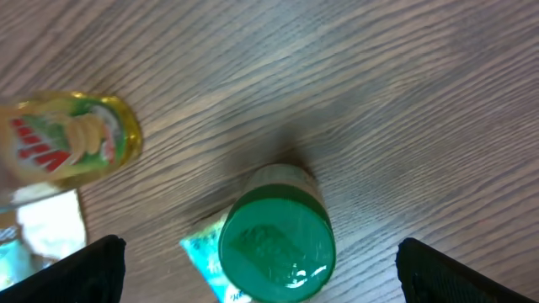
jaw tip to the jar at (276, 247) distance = 6 centimetres
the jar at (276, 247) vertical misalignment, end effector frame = down: 4 centimetres
